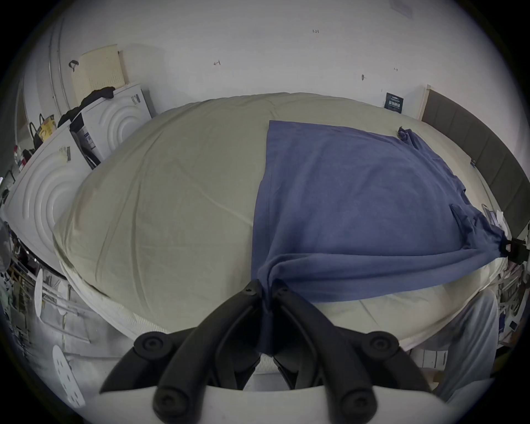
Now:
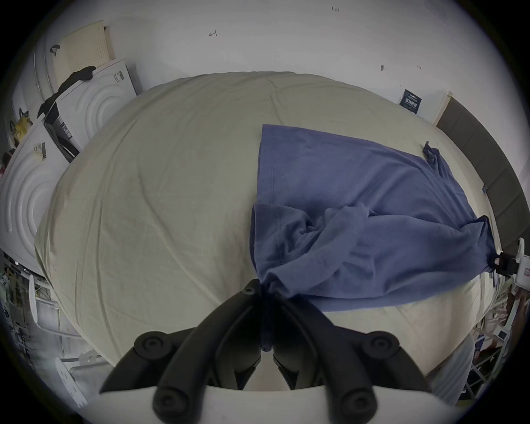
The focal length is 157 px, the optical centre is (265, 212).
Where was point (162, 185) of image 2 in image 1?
[198, 164]
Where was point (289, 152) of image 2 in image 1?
[287, 139]
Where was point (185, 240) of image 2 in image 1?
[220, 189]
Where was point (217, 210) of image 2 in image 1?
[241, 172]
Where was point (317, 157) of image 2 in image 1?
[306, 140]
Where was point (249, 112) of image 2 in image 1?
[256, 122]
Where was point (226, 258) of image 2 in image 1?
[250, 194]
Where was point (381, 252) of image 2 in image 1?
[358, 182]
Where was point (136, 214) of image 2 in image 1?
[177, 182]
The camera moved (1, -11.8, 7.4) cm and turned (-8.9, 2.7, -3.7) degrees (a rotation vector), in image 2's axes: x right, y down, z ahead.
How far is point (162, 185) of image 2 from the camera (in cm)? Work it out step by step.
Match in image 1: (198, 164)
Lens distortion: too large to triangulate
Depth ≈ 21.2 cm
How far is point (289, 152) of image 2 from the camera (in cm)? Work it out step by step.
Match in image 1: (287, 139)
Lens distortion: too large to triangulate
Depth ≈ 22.7 cm
